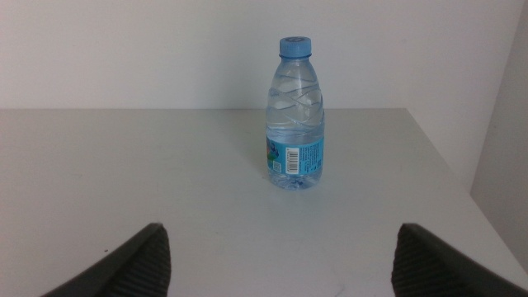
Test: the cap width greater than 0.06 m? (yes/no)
no
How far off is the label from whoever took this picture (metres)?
around 0.38 m
